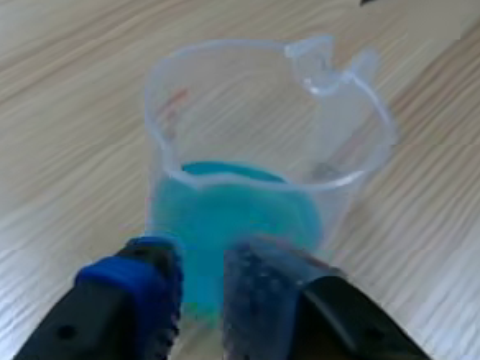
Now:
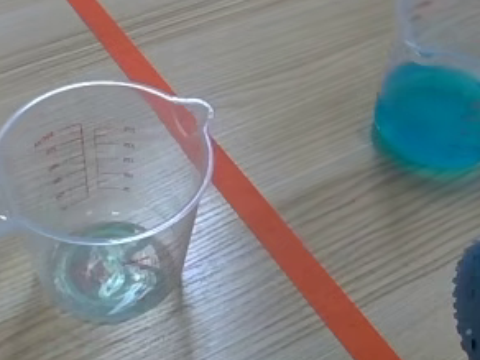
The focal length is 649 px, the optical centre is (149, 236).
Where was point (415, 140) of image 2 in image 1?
[211, 285]
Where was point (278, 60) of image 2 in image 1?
[6, 190]
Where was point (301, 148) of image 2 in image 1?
hidden
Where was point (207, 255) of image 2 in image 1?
out of view
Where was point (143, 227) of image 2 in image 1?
out of view
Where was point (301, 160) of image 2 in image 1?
hidden
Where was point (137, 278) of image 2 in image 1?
out of view
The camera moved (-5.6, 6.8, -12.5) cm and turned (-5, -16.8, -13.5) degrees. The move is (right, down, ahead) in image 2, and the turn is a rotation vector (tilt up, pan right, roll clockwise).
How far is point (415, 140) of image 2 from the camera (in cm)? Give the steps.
In image 1: (211, 285)
Lens distortion: small
Corrected for the turn = (211, 285) rotated by (5, 16.8, 13.5) degrees = (404, 267)
Parallax in y = 267 - 140 = 127 px
Pixels from centre = 267 - 236 = 31 px
Depth = (focal length * move down - pixels from centre * move ahead) / parallax = (649 * 6.8 - 31 * (-12.5)) / 127 = (4413.2 - (-387.5)) / 127 = 4800.7 / 127 = 37.8 cm
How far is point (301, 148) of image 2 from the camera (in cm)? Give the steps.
In image 1: hidden, so can't triangulate
Depth ~ 40.1 cm
